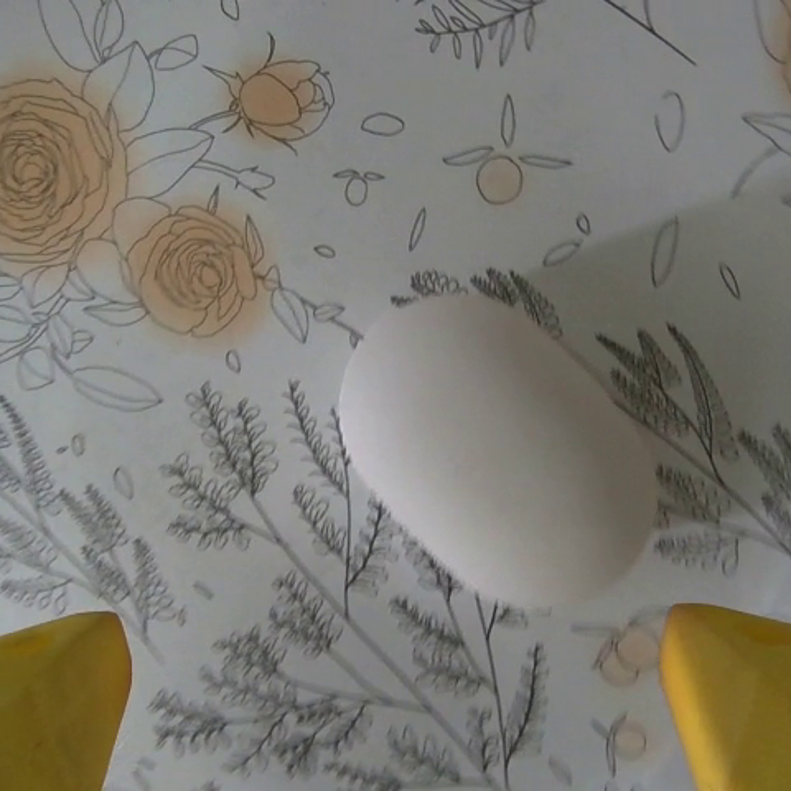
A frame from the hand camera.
Tell me the width of the white egg near (493, 445) in the real world. Answer in inches. About 1.6 inches
How long does the white egg near (493, 445) measure from end to end in inches? About 2.3 inches
I'd like the distance from the camera to the white egg near (493, 445). Answer in inches. About 4.1 inches
